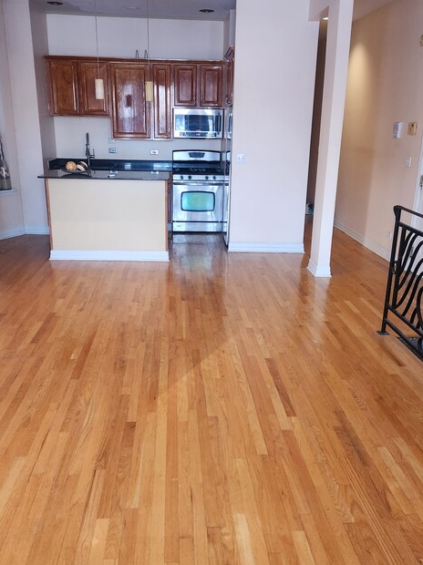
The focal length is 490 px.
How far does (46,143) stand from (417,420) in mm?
6258

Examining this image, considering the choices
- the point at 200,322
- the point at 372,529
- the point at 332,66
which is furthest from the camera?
the point at 332,66

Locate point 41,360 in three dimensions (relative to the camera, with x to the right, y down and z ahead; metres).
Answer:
(-1.19, 0.55, 3.43)

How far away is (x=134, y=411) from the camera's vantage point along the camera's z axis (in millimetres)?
2837

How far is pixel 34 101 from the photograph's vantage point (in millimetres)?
6812

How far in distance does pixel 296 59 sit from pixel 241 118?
36.0 inches

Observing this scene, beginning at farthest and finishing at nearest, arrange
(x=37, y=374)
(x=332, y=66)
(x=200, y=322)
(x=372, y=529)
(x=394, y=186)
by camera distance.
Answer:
(x=394, y=186) → (x=332, y=66) → (x=200, y=322) → (x=37, y=374) → (x=372, y=529)

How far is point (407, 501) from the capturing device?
2184 mm

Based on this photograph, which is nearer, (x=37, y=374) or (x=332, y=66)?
(x=37, y=374)

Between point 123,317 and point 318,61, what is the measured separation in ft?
23.6

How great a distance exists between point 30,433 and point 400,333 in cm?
263

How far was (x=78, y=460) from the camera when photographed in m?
2.40

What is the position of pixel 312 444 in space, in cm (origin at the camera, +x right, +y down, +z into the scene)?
(53, 85, 257)

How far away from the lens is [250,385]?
316cm

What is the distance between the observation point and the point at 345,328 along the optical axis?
4.09 m

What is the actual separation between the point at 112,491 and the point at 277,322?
2.33 meters

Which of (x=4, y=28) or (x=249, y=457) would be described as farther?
(x=4, y=28)

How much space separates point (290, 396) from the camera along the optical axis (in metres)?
3.04

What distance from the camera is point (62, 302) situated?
4578mm

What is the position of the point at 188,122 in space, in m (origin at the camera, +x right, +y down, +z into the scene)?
(-0.34, -2.33, 7.28)

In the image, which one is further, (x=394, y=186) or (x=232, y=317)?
(x=394, y=186)

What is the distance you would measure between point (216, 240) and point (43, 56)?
352 cm

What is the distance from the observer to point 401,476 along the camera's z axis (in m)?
2.35
